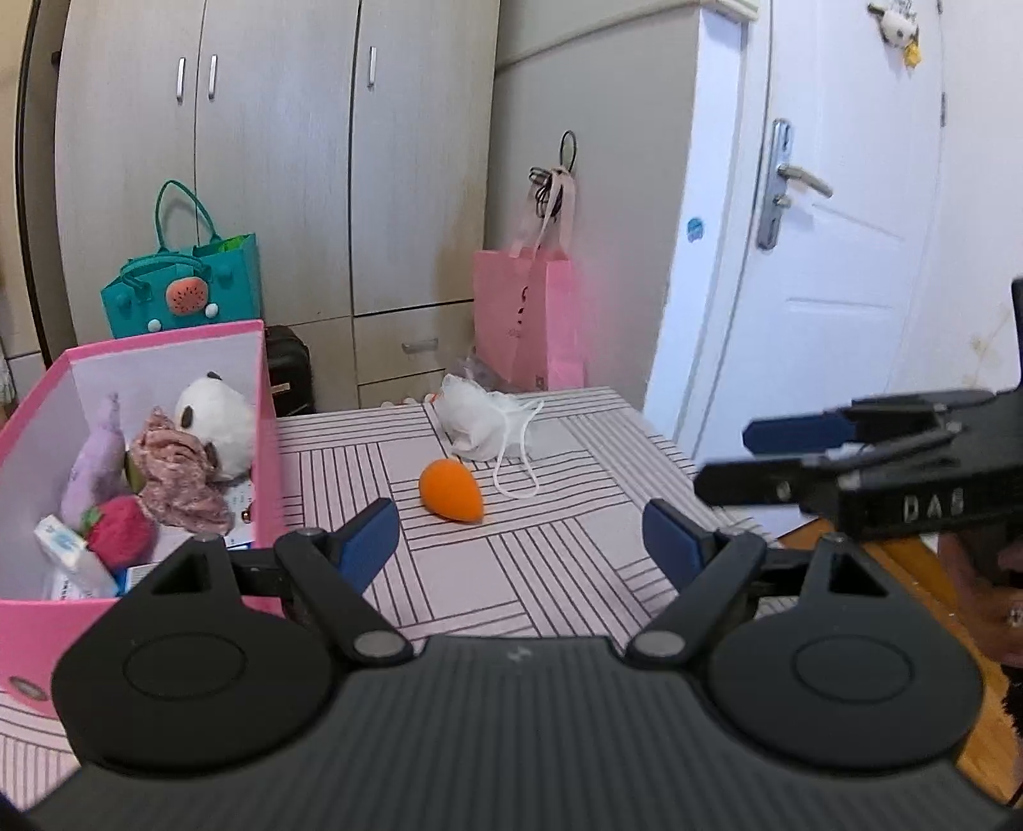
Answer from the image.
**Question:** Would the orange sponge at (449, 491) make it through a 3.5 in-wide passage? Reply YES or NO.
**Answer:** YES

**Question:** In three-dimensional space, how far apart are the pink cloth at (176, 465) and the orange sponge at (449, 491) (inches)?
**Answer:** 7.4 in

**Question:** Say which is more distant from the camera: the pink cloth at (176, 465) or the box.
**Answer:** the box

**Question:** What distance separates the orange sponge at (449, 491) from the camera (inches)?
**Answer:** 12.9 in

